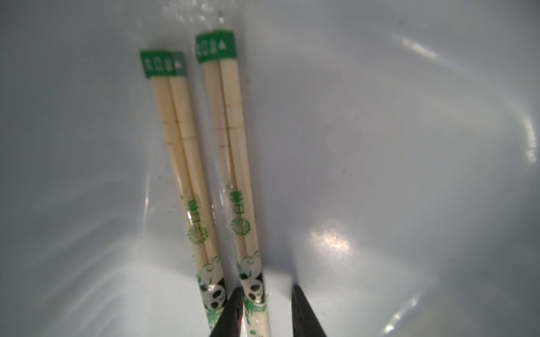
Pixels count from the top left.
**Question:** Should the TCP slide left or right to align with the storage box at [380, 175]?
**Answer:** right

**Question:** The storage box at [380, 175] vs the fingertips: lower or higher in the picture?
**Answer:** higher

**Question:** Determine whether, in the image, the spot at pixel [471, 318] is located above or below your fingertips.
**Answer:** below

